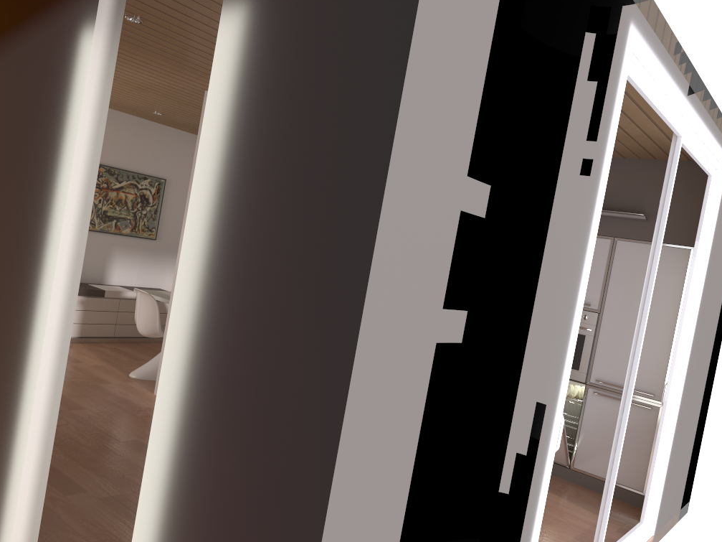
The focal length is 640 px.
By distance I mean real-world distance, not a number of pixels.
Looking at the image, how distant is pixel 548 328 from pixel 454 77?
1.09 m

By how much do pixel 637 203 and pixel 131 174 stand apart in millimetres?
5799

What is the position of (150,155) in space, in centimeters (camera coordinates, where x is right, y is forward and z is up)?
(-266, 805, 146)

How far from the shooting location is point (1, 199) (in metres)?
2.64

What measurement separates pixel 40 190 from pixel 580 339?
428 cm

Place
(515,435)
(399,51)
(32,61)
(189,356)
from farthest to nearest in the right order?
(32,61) > (515,435) > (189,356) > (399,51)

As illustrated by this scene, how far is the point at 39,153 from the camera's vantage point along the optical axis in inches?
97.1

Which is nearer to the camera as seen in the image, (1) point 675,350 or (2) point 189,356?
(2) point 189,356

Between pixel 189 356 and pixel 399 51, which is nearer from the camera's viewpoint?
pixel 399 51

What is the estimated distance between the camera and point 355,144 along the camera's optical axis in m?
1.48

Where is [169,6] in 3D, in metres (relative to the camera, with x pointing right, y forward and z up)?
(-1.05, 3.47, 1.44)

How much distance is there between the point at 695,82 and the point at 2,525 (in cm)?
378

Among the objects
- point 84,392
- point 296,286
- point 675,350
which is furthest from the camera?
point 84,392

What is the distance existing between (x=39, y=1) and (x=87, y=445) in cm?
279

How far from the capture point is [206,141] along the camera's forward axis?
1.83m

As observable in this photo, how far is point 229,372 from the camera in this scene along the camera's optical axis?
1686 mm

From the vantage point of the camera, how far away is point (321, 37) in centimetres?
158

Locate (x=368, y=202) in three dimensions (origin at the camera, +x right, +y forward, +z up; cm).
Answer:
(2, 145, 16)

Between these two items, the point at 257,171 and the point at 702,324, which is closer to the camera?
the point at 257,171

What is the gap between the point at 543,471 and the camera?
2496 millimetres

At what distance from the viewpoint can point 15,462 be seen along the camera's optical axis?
2.38m

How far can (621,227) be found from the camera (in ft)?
17.0

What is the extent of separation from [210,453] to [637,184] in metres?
4.48
